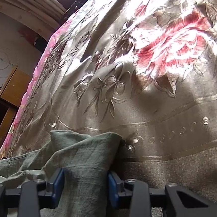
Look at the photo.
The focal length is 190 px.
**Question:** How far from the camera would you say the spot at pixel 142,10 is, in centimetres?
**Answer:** That's 28.4 centimetres.

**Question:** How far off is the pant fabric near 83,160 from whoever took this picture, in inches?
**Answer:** Its depth is about 5.5 inches.

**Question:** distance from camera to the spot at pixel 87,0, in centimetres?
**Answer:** I'd say 176.5 centimetres.

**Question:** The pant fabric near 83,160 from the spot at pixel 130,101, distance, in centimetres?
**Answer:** It comes to 7.7 centimetres.

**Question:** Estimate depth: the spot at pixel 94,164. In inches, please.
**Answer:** I'd say 5.2 inches.

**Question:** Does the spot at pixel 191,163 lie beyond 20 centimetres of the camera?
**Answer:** no

